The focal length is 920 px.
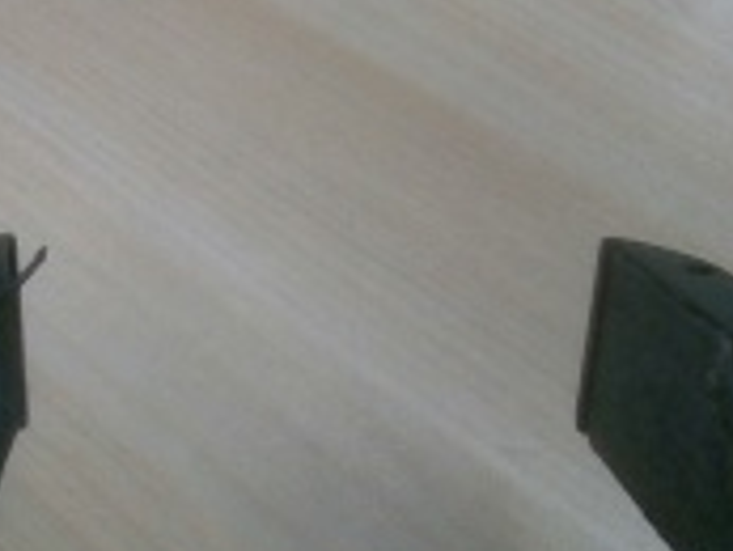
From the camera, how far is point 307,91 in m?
0.17

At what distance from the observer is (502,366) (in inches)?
5.72

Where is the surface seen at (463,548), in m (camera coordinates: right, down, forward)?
(0.013, 0.038, 0.132)

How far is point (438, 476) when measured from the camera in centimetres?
13.7

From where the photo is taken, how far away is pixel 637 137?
0.17 metres

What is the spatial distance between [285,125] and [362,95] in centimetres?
1.5

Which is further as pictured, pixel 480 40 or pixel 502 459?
pixel 480 40

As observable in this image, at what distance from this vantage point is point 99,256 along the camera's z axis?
15.0cm

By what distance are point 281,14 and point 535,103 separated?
50 millimetres

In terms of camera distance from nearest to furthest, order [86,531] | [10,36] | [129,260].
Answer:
[86,531], [129,260], [10,36]

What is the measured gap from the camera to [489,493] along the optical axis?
13.6 centimetres

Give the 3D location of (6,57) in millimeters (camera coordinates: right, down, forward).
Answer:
(-69, -42, 168)

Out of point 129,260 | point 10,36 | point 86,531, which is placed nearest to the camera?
point 86,531

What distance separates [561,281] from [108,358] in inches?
2.86

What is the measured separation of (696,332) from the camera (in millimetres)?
86

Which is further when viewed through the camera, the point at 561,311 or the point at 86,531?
the point at 561,311

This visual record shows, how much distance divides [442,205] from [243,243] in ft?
0.11

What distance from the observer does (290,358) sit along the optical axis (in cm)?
14.4

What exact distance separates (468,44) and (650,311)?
95 mm

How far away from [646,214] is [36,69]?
0.11 m

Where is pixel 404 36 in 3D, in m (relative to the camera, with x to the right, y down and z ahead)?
(0.007, -0.045, 0.175)

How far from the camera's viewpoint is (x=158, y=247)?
151 millimetres
